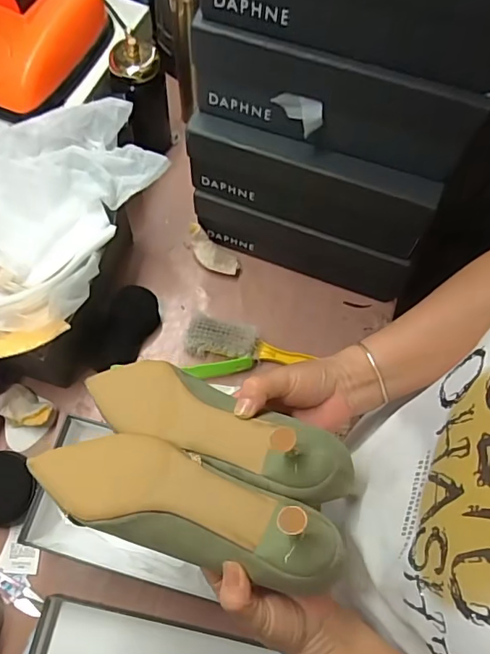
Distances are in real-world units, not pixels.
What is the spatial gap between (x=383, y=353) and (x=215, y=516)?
0.199m

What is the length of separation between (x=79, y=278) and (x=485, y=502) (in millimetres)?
498

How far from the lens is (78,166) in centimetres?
64.9

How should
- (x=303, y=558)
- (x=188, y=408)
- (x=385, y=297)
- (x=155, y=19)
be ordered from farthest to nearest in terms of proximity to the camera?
(x=155, y=19) → (x=385, y=297) → (x=188, y=408) → (x=303, y=558)

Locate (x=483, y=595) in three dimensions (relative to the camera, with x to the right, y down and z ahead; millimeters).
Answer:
(114, 129, 218)

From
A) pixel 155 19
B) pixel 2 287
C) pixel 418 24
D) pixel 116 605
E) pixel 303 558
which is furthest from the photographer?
pixel 155 19

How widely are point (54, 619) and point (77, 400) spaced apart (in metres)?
0.279

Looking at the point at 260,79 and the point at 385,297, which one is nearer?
the point at 260,79

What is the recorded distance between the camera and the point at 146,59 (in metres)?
0.734

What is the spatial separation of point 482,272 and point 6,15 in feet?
2.085

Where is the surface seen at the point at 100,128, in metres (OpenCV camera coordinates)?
(-0.182, -0.232, 0.664)

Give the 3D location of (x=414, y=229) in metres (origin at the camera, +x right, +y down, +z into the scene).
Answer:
(0.194, -0.102, 0.617)

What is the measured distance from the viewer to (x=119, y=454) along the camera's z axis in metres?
0.347

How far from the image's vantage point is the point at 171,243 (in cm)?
78.3

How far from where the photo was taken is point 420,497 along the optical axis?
0.312m

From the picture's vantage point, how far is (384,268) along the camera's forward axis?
68.4cm

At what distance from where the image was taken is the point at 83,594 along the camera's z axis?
54.3 centimetres

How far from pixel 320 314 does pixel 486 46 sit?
349 millimetres

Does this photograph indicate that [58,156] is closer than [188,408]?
No

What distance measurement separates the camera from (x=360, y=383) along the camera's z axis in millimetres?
416

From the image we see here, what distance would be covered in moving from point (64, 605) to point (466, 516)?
0.473m

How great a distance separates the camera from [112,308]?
0.689 meters

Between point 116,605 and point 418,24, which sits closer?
point 418,24
